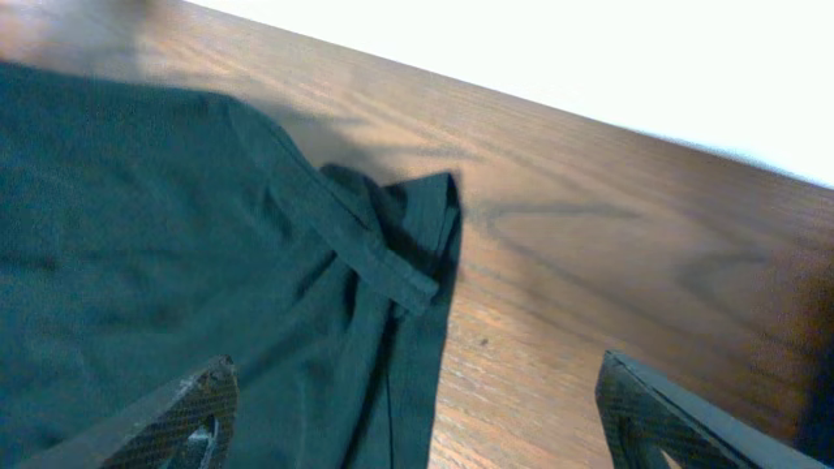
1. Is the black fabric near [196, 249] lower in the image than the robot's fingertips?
No.
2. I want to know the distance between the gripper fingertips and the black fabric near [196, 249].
The black fabric near [196, 249] is located 26 cm from the end effector's fingertips.
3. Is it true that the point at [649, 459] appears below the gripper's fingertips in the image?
Yes.
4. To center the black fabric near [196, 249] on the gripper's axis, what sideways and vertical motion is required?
Aligning the claw with the black fabric near [196, 249] in the gripper's own frame takes 16 cm to the left and 6 cm down.
